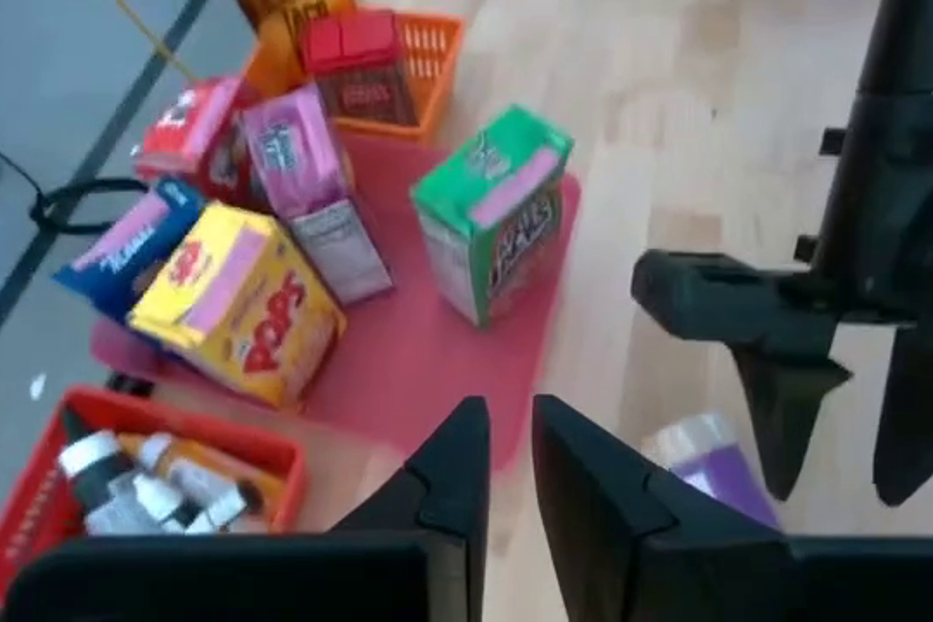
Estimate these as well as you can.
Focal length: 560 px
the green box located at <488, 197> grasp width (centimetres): 10.3
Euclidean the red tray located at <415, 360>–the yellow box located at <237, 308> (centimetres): 13.2
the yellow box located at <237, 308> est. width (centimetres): 7.6
